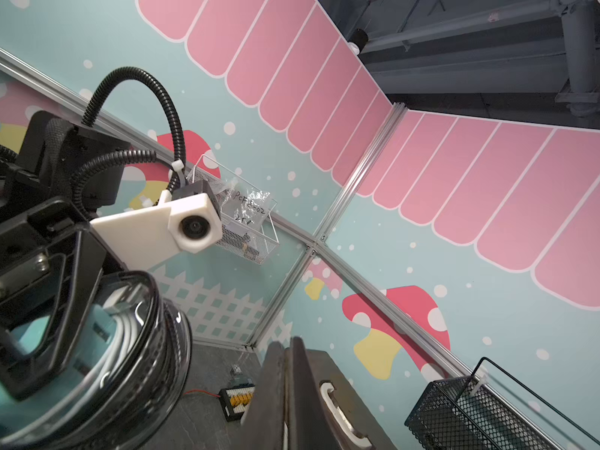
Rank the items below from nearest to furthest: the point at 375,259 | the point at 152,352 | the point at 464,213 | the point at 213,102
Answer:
the point at 152,352, the point at 213,102, the point at 464,213, the point at 375,259

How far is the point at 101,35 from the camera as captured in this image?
452 millimetres

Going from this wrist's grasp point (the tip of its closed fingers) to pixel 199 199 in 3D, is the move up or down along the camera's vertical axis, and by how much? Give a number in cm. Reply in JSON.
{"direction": "up", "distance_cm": 6.5}

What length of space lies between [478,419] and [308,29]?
85.9cm

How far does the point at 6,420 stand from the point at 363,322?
707 mm

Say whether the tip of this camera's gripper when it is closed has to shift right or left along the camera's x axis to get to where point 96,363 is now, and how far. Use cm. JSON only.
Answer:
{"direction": "left", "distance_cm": 8.0}

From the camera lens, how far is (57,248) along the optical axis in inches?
5.11

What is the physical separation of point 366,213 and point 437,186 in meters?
0.215

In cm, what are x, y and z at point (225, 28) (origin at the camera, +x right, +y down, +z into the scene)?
(-17.1, -42.0, 55.3)

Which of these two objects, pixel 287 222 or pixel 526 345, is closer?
pixel 526 345

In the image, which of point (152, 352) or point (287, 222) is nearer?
point (152, 352)

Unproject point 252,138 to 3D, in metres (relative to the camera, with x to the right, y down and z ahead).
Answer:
(-0.133, -0.225, 0.682)

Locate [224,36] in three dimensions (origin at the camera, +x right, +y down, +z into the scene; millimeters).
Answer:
(-175, -407, 558)

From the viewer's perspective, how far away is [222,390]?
0.640m

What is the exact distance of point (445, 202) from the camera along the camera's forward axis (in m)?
0.686

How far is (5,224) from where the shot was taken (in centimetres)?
12.5

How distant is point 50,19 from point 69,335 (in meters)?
0.613

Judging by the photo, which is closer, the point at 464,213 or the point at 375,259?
the point at 464,213

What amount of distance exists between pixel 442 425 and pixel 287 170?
0.626m

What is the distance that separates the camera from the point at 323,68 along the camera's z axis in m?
0.709

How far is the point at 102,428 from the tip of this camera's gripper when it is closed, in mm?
71

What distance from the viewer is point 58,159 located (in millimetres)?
175

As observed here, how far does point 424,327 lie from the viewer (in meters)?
0.609

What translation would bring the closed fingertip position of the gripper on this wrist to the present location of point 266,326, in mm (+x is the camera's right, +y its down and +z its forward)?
(-122, 302, 847)

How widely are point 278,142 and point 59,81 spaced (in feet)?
1.603

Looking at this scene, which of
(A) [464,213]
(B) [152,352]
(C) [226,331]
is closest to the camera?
(B) [152,352]

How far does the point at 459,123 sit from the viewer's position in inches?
29.07
